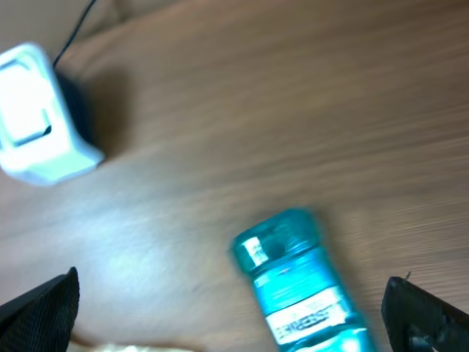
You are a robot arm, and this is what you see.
From the image, the width of the white barcode label at <317, 313> is estimated at 2.5 cm.
As far as I can tell, the white barcode label at <317, 313> is 24.8 cm from the camera.
The physical length of the white barcode label at <317, 313> comes to roughly 5.9 cm.
